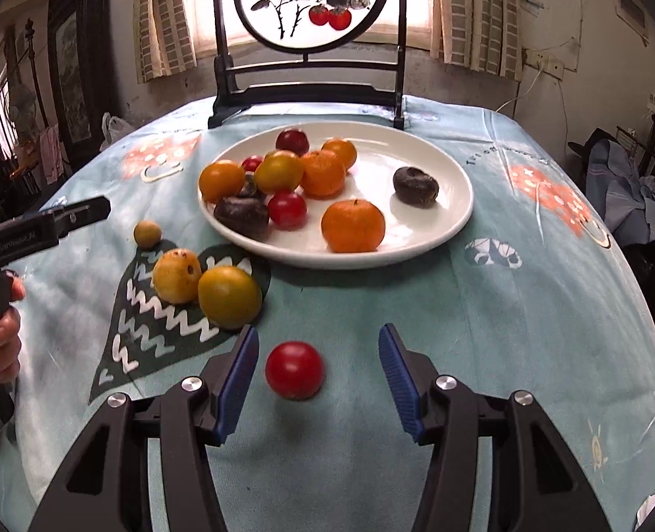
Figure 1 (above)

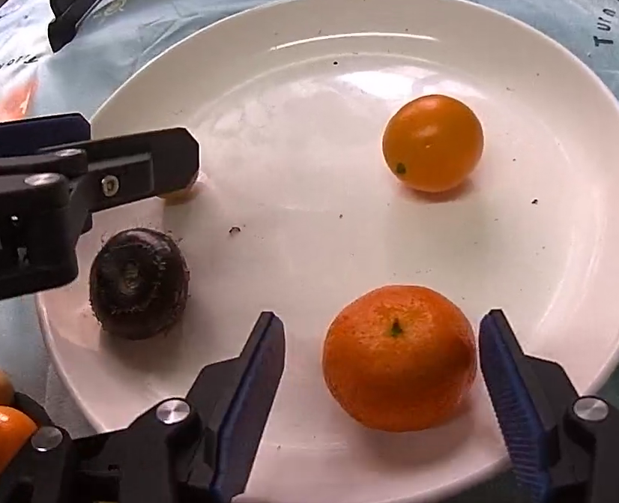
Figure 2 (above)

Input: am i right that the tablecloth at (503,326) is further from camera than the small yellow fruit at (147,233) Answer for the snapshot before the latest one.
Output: No
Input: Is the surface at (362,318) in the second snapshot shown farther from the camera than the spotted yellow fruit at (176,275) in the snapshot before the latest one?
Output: No
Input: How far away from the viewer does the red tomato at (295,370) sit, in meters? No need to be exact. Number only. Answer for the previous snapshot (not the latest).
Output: 0.12
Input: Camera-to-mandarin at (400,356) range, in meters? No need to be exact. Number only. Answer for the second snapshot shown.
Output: 0.12
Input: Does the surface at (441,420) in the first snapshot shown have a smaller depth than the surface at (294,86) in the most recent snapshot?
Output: Yes
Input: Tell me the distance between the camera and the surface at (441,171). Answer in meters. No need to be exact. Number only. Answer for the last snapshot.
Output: 0.16
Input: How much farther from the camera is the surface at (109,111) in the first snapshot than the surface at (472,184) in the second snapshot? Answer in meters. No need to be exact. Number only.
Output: 0.84
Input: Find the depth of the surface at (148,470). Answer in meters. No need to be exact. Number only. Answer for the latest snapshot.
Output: 0.07
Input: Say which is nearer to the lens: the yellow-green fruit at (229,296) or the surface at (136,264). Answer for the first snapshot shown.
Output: yellow-green fruit at (229,296)
